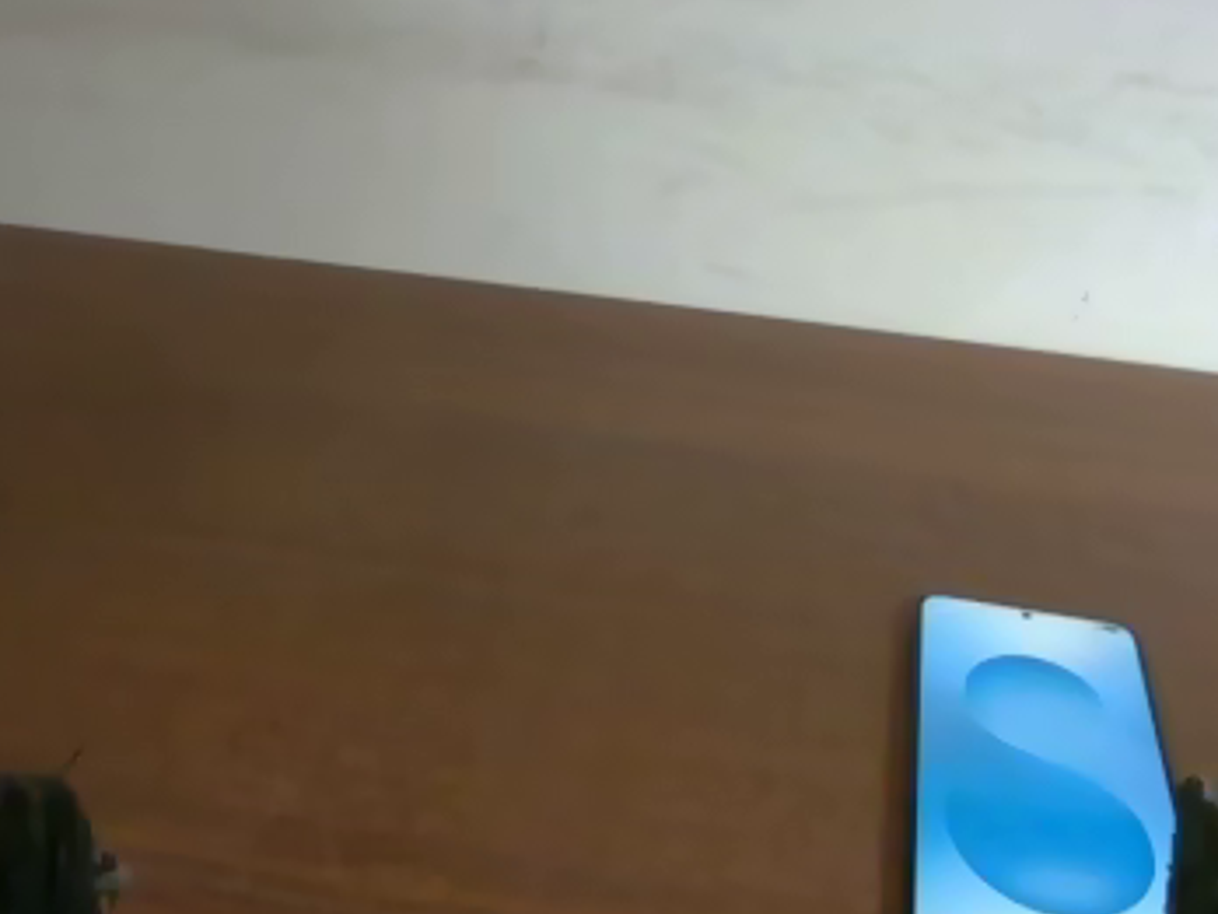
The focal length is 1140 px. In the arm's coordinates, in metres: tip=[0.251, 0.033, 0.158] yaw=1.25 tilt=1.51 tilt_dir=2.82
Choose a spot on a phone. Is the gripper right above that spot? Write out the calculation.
Phone: at (1044, 779)
Where the gripper would land: below the picture
Gap right in the picture ~ 0.124 m
Gap up in the picture ~ 0.176 m
Picture right, in the arm's axes = (cos(yaw), sin(yaw)) = (cos(1.25), sin(1.25)) = (0.315, 0.949)
Picture up, in the arm's axes = (-sin(yaw), cos(yaw)) = (-0.949, 0.315)
Move = gap right * picture right + gap up * picture up = 0.124 * (0.315, 0.949) + 0.176 * (-0.949, 0.315) = (-0.128, 0.173) m
Goal = tip + move = (0.251, 0.033) + (-0.128, 0.173) = (0.123, 0.206) m
Length of the move = sqrt((-0.128)**2 + 0.173**2) = 0.215 m
Lined up (within 0.02 m)? 0.215 >= 0.02, so no
